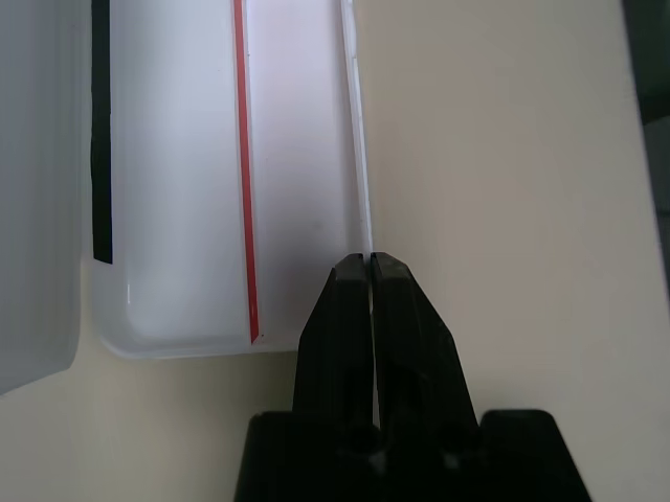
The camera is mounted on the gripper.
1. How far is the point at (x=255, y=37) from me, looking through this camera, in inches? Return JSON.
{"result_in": 5.7}
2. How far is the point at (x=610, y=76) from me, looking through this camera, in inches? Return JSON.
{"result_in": 5.8}
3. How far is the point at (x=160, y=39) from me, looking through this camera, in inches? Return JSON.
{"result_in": 5.7}
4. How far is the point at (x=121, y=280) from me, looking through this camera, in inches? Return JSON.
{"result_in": 5.3}
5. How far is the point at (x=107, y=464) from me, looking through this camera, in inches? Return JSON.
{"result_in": 5.4}
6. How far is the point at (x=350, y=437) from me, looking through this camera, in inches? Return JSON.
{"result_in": 2.5}
